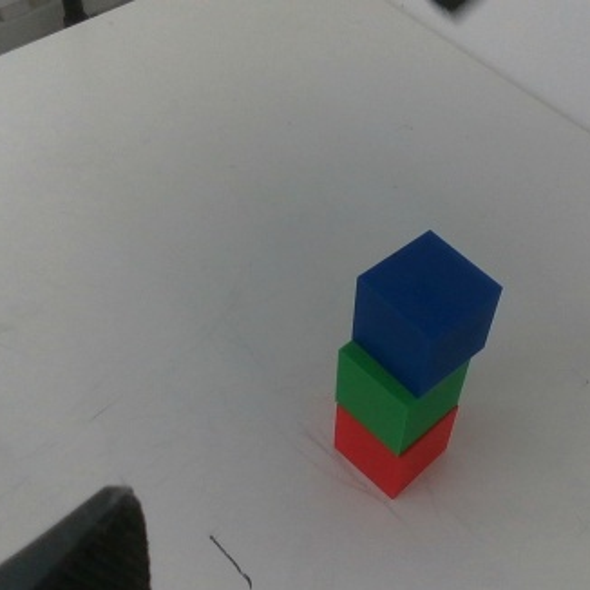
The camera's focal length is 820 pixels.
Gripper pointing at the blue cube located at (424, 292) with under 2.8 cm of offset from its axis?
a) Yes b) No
b
